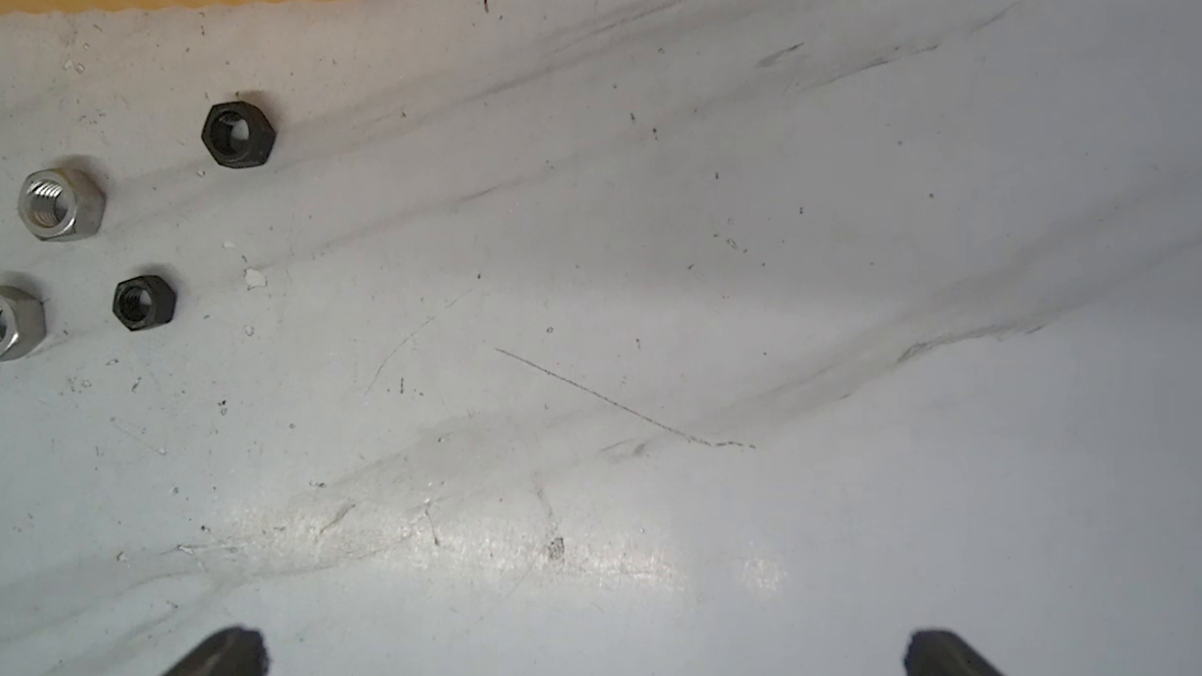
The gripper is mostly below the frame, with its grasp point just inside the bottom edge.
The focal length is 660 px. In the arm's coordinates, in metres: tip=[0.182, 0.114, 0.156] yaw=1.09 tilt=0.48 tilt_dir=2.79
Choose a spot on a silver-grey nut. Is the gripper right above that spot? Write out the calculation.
Silver-grey nut: pixel (2, 315)
Where the gripper would land: (616, 446)
Error right in the picture ≈ -0.238 m
Error up in the picture ≈ 0.042 m
Picture right, in the arm's axes = (cos(yaw), sin(yaw)) = (cos(1.09), sin(1.09)) = (0.462, 0.887)
Picture up, in the arm's axes = (-sin(yaw), cos(yaw)) = (-0.887, 0.462)
Move = error right × picture right + error up × picture up = -0.238 × (0.462, 0.887) + 0.042 × (-0.887, 0.462) = (-0.147, -0.192) m
Goal = tip + move = (0.182, 0.114) + (-0.147, -0.192) = (0.035, -0.078) m
Distance to move = √((-0.147)² + (-0.192)²) = 0.242 m
Lined up (within 0.02 m)? 0.242 ≥ 0.02, so no
